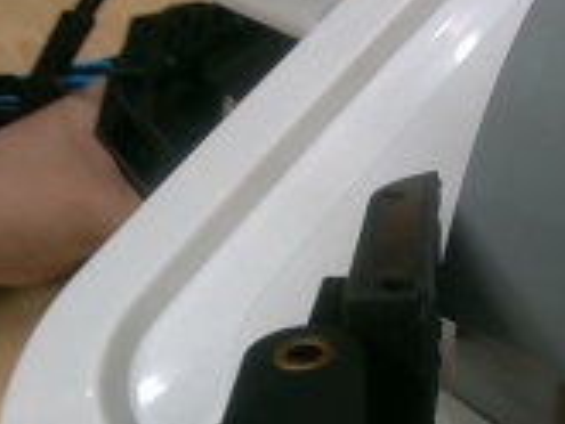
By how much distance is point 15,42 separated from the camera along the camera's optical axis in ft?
1.530

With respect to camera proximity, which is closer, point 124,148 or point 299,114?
point 299,114

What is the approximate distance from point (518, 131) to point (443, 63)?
0.092 meters

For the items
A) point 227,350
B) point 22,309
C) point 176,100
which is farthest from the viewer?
point 22,309

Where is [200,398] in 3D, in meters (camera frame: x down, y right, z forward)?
(0.035, -0.014, 0.145)

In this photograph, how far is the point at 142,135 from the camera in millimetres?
232

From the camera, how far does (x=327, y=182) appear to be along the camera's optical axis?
171 mm

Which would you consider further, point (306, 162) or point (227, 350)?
point (306, 162)

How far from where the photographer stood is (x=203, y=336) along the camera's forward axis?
15.6 cm

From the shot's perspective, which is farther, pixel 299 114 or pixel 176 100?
pixel 176 100

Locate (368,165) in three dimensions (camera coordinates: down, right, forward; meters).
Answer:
(-0.011, 0.020, 0.170)

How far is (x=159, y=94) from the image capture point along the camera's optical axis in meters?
0.226

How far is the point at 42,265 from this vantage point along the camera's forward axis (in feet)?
0.995

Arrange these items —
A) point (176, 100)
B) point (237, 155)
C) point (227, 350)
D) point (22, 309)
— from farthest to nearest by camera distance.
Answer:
point (22, 309) → point (176, 100) → point (237, 155) → point (227, 350)

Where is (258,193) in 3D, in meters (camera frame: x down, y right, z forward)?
(-0.004, -0.004, 0.173)

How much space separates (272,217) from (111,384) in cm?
4.8

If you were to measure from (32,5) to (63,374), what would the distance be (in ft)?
1.264

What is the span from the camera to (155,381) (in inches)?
6.01

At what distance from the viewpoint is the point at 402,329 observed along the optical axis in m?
0.074

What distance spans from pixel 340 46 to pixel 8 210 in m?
0.153

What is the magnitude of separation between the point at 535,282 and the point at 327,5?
0.145 m

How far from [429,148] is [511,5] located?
0.159 ft

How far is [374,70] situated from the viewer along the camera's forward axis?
0.182 m
